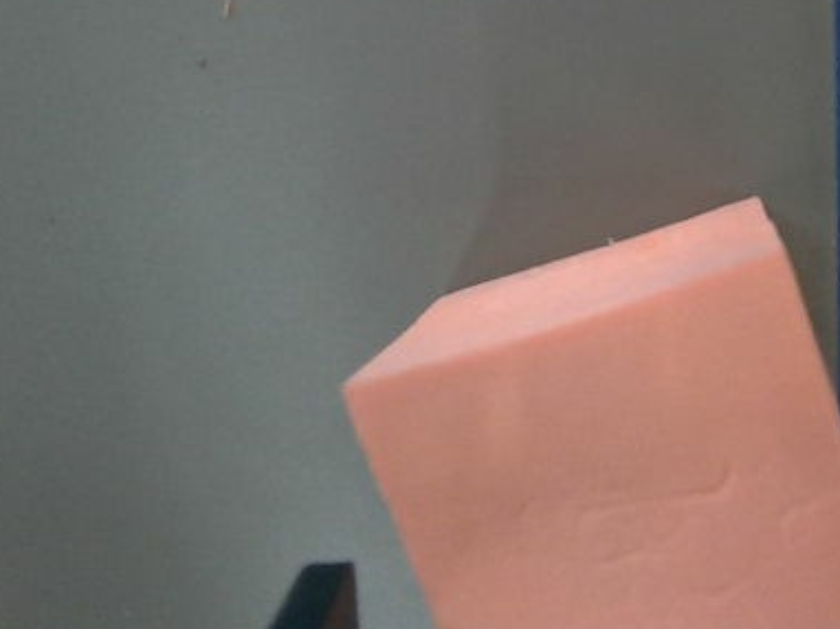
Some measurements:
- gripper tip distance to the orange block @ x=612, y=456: 1.5 in.
